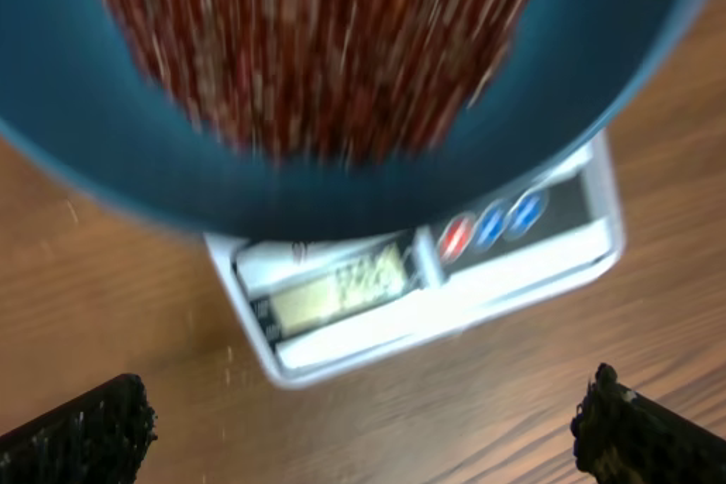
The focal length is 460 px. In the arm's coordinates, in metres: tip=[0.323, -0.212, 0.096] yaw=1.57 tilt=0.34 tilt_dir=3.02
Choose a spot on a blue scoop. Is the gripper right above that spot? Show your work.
Blue scoop: at (23, 43)
Spot straight below the gripper: (362, 300)
Error right in the image ≈ -0.077 m
Error up in the image ≈ 0.076 m
Image right, in the arm's axes = (cos(yaw), sin(yaw)) = (cos(1.57), sin(1.57)) = (0.001, 1.000)
Image up, in the arm's axes = (-sin(yaw), cos(yaw)) = (-1.000, 0.001)
Move = error right × image right + error up × image up = -0.077 × (0.001, 1.000) + 0.076 × (-1.000, 0.001) = (-0.076, -0.077) m
Goal = tip + move = (0.323, -0.212) + (-0.076, -0.077) = (0.247, -0.289) m
Distance to move = √((-0.076)² + (-0.077)²) = 0.108 m
Lined up (within 0.02 m)? 0.108 ≥ 0.02, so no
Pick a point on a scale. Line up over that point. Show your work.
Scale: at (341, 302)
Spot straight below the gripper: (362, 300)
Error right in the image ≈ -0.008 m
Error up in the image ≈ -0.001 m
Image right, in the arm's axes = (cos(yaw), sin(yaw)) = (cos(1.57), sin(1.57)) = (0.001, 1.000)
Image up, in the arm's axes = (-sin(yaw), cos(yaw)) = (-1.000, 0.001)
Move = error right × image right + error up × image up = -0.008 × (0.001, 1.000) + (-0.001) × (-1.000, 0.001) = (0.001, -0.008) m
Goal = tip + move = (0.323, -0.212) + (0.001, -0.008) = (0.324, -0.220) m
Distance to move = √(0.001² + (-0.008)²) = 0.008 m
Already lined up (within 0.02 m)? 0.008 < 0.02, so yes
